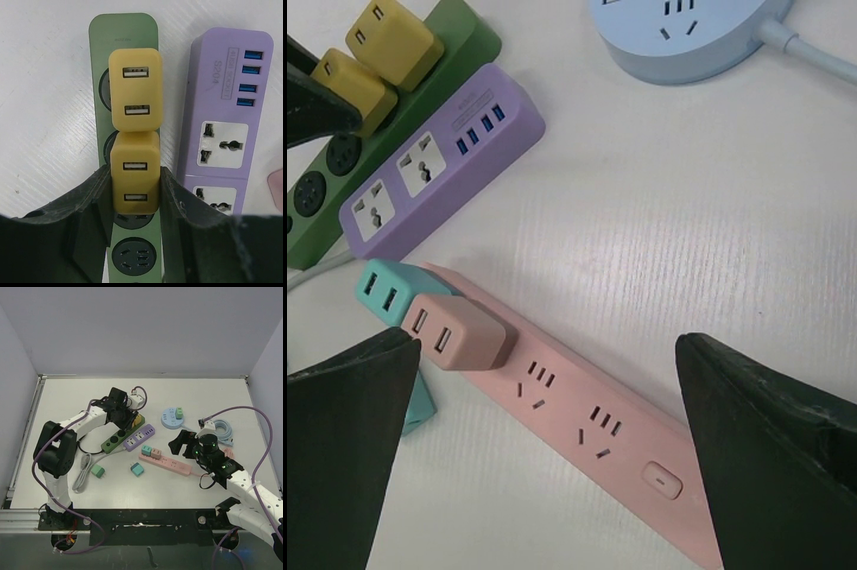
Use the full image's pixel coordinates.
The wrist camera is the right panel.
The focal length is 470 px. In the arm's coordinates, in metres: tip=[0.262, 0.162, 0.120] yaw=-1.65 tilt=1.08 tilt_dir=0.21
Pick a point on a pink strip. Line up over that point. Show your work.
Pink strip: at (580, 416)
Going straight down, the gripper lands at: (649, 344)
Offset right in the picture ≈ -0.027 m
Offset up in the picture ≈ -0.036 m
Picture right, in the arm's axes = (cos(yaw), sin(yaw)) = (cos(-1.65), sin(-1.65)) = (-0.079, -0.997)
Picture up, in the arm's axes = (-sin(yaw), cos(yaw)) = (0.997, -0.079)
Move = offset right × picture right + offset up × picture up = -0.027 × (-0.079, -0.997) + (-0.036) × (0.997, -0.079) = (-0.034, 0.030) m
Goal = tip + move = (0.262, 0.162) + (-0.034, 0.030) = (0.228, 0.192) m
Length of the move = √((-0.034)² + 0.030²) = 0.045 m
Lined up already (within 0.02 m)? 0.045 ≥ 0.02, so no
